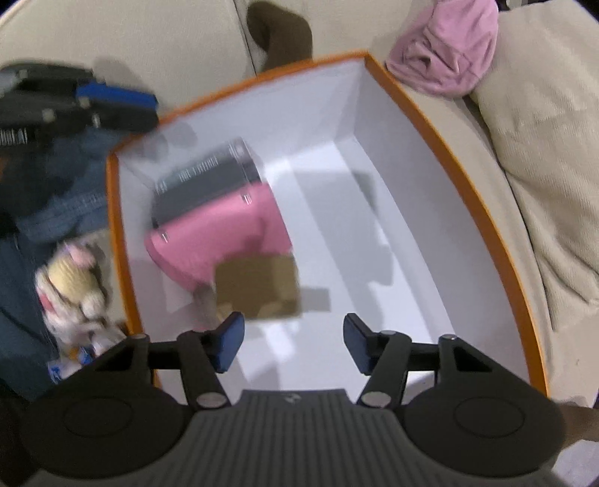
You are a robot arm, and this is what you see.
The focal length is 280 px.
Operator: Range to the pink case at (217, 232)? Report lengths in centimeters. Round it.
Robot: 19 centimeters
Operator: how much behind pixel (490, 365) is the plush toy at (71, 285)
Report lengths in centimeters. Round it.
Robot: 14 centimeters
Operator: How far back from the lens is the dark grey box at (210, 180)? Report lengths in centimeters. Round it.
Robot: 20 centimeters
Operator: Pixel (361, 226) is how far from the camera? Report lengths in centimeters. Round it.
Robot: 25 centimeters
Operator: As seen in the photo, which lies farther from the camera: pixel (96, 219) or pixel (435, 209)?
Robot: Pixel (96, 219)
